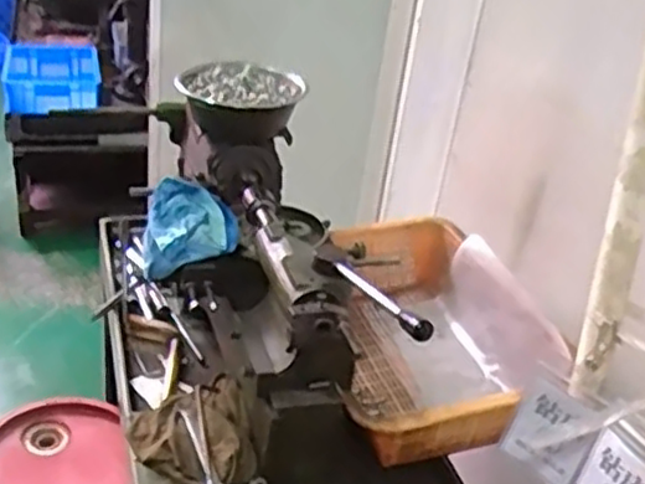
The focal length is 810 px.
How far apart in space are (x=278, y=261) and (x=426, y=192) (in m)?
0.741

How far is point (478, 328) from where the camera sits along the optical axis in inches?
46.18

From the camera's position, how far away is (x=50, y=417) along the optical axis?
1.453 m

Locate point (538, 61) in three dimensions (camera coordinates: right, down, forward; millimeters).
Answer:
(314, -262, 1275)

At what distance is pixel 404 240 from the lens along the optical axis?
1.252m

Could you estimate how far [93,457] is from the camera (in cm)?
139.2

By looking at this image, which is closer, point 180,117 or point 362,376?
point 362,376

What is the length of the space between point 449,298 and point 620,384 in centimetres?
59.2

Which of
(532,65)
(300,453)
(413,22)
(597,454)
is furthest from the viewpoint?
(413,22)

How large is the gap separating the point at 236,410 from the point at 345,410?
0.142 metres

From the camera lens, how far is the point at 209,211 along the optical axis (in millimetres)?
1005

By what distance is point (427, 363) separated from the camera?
1.134 meters

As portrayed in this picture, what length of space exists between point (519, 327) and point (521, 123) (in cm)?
38.1

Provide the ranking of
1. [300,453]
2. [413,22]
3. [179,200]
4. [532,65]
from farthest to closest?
1. [413,22]
2. [532,65]
3. [179,200]
4. [300,453]

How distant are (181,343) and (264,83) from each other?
37.8 cm

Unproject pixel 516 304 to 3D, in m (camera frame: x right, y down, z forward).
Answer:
(0.251, 0.084, 1.096)

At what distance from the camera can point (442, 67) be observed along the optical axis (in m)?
1.532

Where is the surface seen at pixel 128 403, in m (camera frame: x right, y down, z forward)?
(-0.253, 0.212, 1.032)

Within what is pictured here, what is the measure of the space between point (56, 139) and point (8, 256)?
43.1cm

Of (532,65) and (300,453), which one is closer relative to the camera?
(300,453)

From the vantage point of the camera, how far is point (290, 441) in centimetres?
87.5

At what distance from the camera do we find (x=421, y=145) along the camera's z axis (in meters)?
1.647

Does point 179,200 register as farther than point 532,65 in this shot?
No
